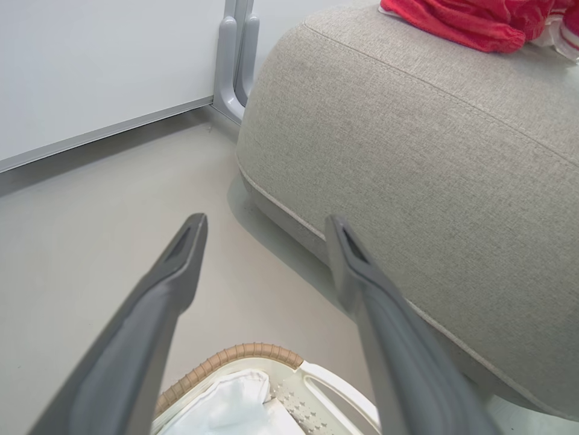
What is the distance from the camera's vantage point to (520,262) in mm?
280

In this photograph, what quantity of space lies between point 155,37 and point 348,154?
385mm

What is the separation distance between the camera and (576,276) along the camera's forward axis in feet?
0.86

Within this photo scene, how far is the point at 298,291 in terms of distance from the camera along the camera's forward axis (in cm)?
47.3

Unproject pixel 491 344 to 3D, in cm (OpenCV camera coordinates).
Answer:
(21.8, 13.7, 33.5)

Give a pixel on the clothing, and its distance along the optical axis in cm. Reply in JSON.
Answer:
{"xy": [450, 21], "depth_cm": 30.1}

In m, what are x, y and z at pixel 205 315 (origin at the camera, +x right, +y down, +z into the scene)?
(-0.115, 0.136, 0.401)

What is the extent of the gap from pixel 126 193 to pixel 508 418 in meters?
0.69

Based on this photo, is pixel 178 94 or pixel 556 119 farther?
pixel 178 94

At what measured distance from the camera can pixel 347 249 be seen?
8.8cm

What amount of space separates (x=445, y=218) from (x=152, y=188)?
1.509ft

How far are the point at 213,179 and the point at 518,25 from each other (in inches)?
19.16

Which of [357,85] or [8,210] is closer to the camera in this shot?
[357,85]

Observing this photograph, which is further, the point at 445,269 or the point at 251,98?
the point at 251,98

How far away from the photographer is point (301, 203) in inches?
15.39

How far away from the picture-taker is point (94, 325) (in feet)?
1.14

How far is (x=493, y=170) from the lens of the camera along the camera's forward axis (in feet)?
0.88

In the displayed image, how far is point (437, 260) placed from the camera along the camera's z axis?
32.1 cm
